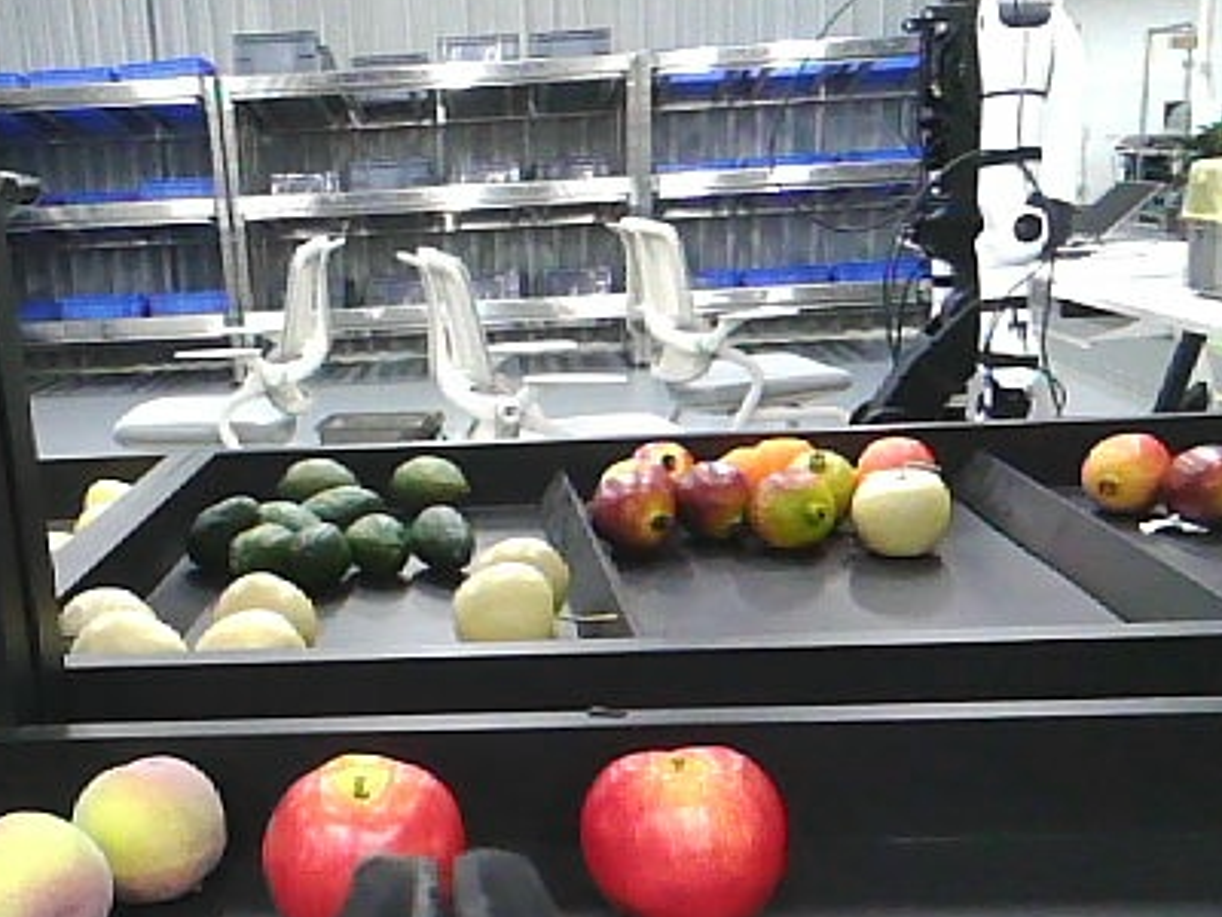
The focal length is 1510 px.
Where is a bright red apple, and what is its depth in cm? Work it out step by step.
Location: (1211, 481)
Endpoints: (1208, 444), (1208, 527)
Apparent size = 527 − 444 = 83 px
Physical size ≈ 7.4 cm
Distance from the camera = focal length × physical size / apparent size = 1510 × 7.4 / 83 = 134.6 cm
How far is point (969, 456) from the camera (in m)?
1.56
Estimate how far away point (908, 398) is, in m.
2.41
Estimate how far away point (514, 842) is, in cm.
83.8
